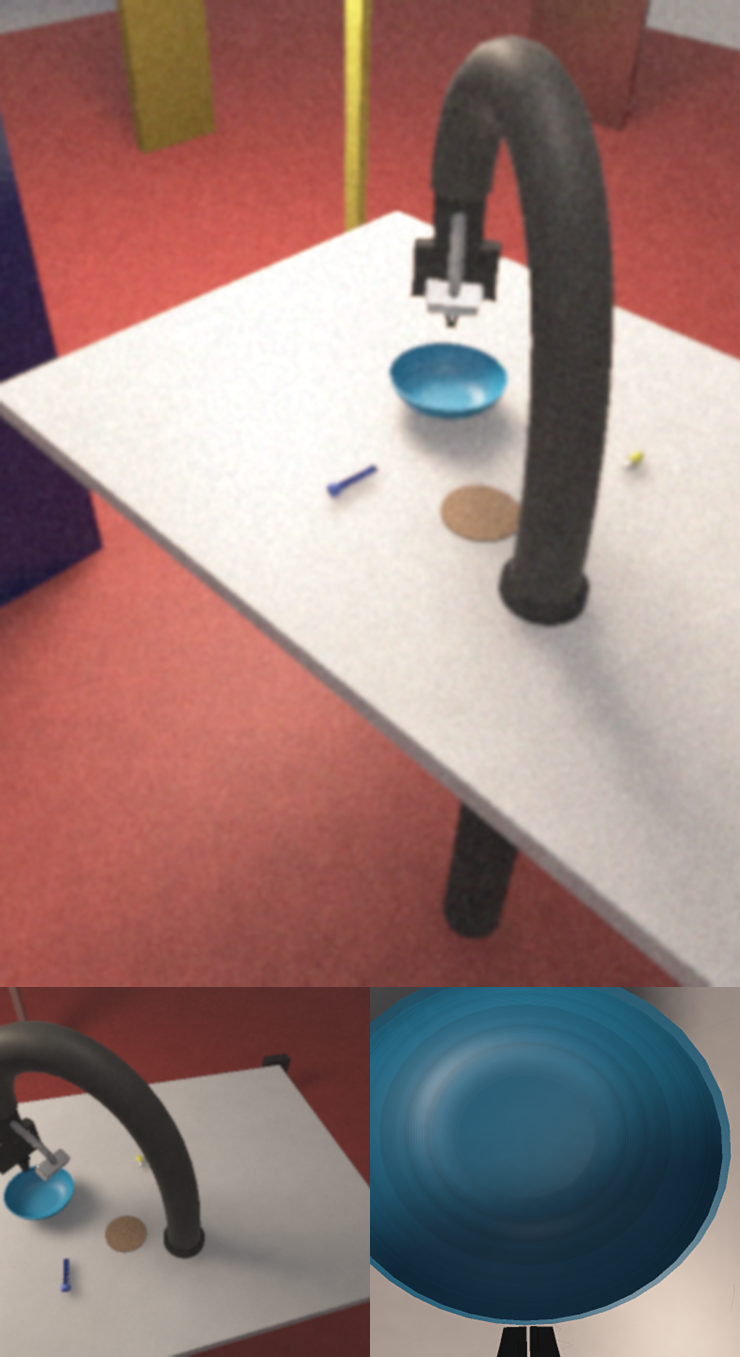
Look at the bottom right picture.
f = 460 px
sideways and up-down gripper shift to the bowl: 0.0 in left, 0.5 in up
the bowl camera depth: 8.2 in
